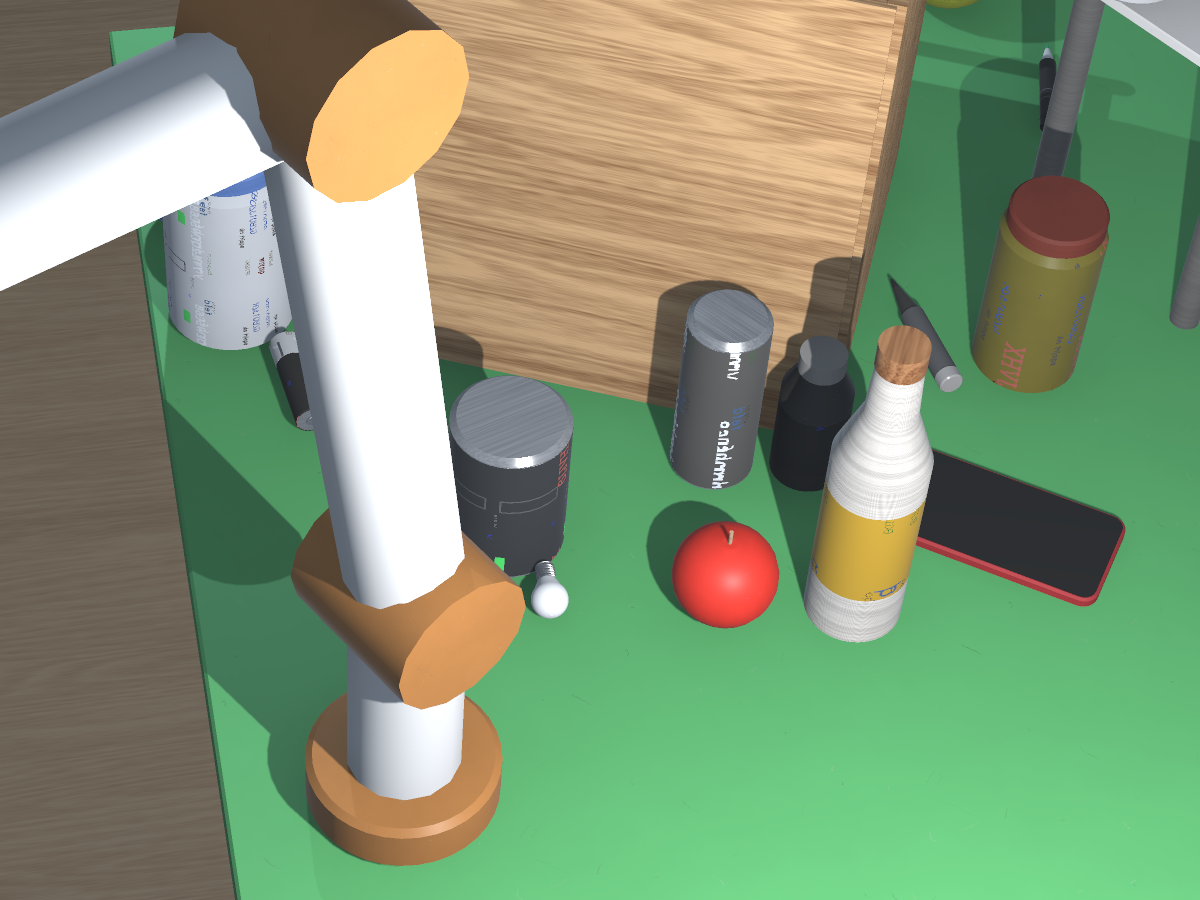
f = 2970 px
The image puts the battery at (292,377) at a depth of 1.89 m.
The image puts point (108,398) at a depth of 3.12 m.
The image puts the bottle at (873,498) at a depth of 1.70 m.
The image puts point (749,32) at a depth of 1.68 m.
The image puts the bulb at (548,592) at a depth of 1.78 m.
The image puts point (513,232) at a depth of 1.84 m.
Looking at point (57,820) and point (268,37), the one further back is point (57,820).
